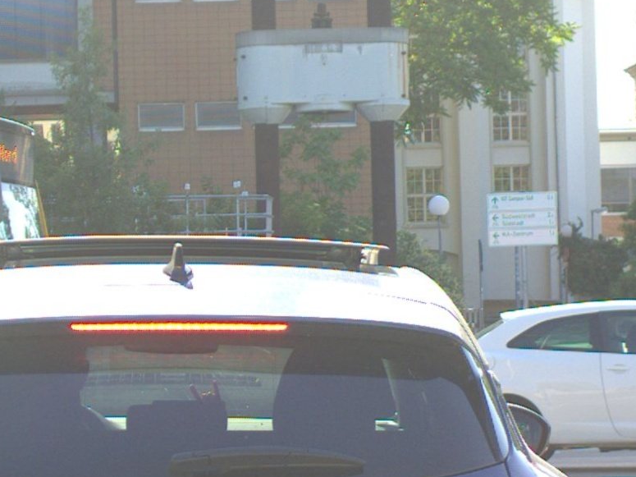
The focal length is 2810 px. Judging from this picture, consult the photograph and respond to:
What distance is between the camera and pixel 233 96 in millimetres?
79691

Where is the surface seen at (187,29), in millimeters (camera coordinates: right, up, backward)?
(-3699, 5880, -79620)

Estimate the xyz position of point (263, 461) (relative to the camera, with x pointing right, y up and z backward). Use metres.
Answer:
(-0.09, -0.39, -4.91)

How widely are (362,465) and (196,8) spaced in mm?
75105

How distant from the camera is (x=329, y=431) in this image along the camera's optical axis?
491 centimetres

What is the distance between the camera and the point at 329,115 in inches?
2651

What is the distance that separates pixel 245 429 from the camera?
493 centimetres

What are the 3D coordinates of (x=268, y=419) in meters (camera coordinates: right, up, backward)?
(-0.09, -0.32, -4.98)

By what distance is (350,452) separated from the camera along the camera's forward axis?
4.96m

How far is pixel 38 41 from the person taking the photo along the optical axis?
79.7 meters

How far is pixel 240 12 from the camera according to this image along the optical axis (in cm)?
7970

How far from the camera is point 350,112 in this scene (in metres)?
67.5

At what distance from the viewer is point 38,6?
261ft
